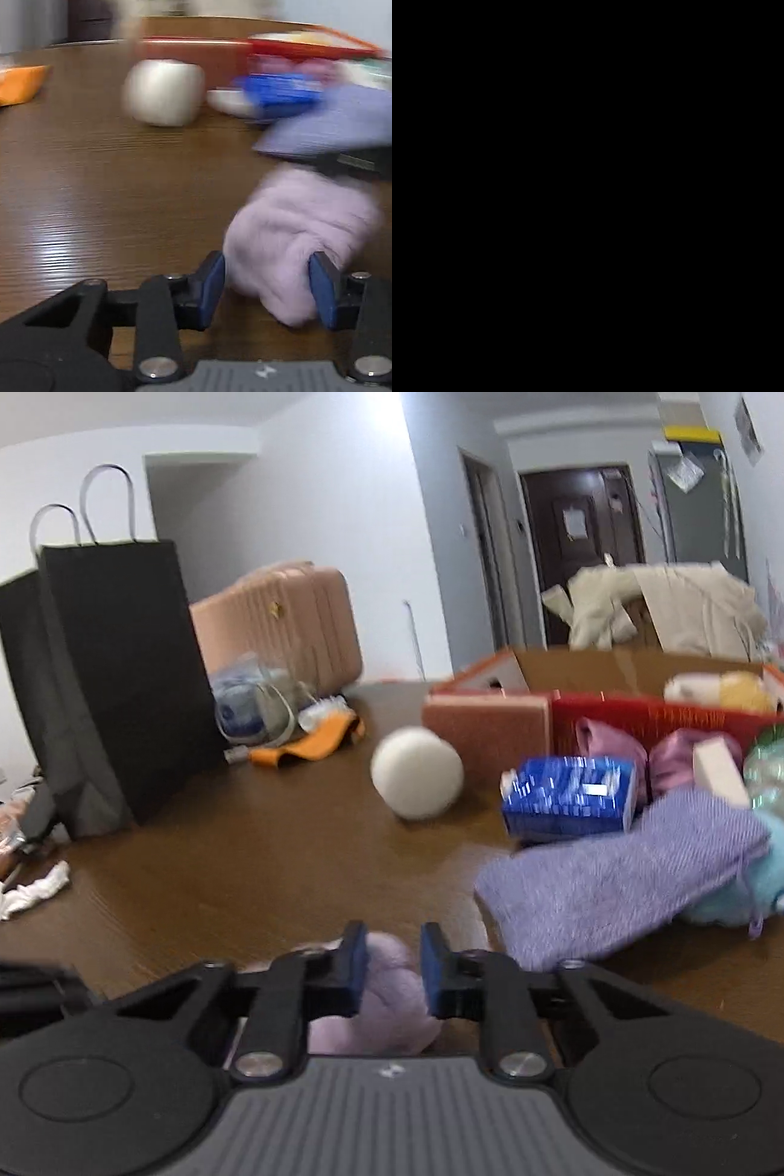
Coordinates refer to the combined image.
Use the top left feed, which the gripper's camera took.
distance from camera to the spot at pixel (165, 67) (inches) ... 12.5
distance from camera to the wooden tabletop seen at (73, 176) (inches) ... 10.6
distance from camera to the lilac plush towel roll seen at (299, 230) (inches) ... 5.9
